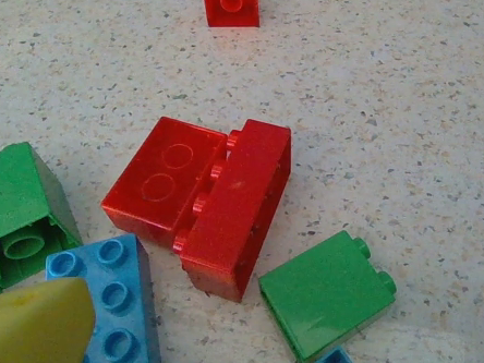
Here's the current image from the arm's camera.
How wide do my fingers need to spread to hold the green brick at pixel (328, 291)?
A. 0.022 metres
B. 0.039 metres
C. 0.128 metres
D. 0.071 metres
B.
